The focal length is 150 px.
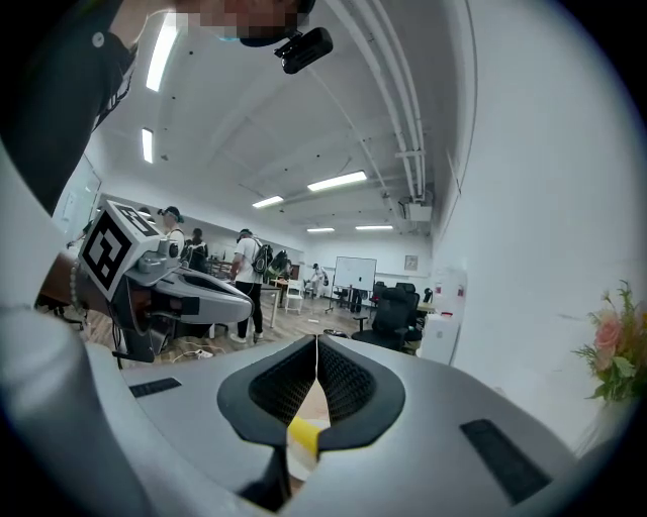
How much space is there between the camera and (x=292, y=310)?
3961 millimetres

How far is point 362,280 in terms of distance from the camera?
3.991 meters

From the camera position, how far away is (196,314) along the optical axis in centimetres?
12.4

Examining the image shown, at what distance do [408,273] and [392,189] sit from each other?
2.742 metres

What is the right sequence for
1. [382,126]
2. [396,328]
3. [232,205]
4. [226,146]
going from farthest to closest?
1. [232,205]
2. [226,146]
3. [382,126]
4. [396,328]

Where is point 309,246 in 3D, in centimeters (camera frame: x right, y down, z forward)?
(-44.1, -43.7, 546.2)

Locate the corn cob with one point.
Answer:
(304, 436)

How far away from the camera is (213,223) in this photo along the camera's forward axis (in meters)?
4.342

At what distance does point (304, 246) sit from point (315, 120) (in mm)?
4073

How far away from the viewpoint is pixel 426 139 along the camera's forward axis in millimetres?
1818

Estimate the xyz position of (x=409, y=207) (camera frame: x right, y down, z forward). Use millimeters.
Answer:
(1959, -1152, 3047)

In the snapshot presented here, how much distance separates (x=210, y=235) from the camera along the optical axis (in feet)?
15.005

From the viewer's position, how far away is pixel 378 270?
493.3 centimetres

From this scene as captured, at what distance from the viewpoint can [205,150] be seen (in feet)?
9.181

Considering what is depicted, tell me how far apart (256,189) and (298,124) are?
282.6 cm

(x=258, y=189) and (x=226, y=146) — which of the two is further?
(x=258, y=189)

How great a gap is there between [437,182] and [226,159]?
484.6cm

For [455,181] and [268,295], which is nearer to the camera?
[455,181]
